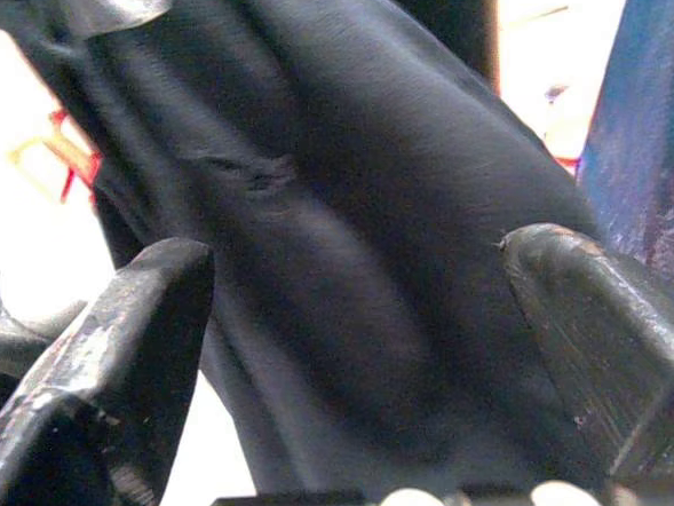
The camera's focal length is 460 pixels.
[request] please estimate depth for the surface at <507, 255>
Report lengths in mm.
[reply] Around 98 mm.
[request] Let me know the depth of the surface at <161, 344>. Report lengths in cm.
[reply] 6.8 cm from the camera.
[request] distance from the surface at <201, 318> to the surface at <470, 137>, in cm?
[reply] It comes to 7.0 cm.
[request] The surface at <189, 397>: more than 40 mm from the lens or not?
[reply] Yes.
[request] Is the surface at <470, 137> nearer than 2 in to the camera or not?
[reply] No.
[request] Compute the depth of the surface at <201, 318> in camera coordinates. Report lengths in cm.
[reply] The surface at <201, 318> sits about 9.0 cm away.
